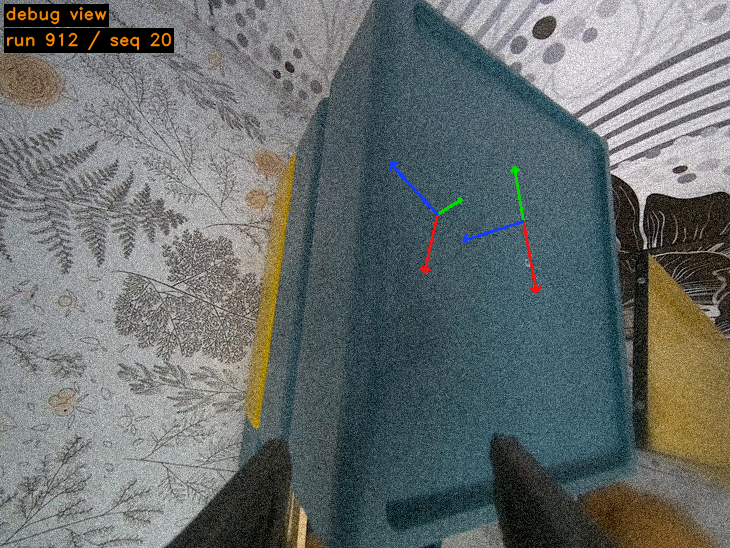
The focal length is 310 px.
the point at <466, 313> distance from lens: 0.13 m
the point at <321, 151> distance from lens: 0.18 m
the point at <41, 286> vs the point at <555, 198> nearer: the point at <555, 198>
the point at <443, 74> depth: 0.15 m
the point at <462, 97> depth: 0.15 m
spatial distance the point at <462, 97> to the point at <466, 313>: 0.10 m
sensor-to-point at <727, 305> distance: 0.42 m
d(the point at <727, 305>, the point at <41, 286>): 0.79 m
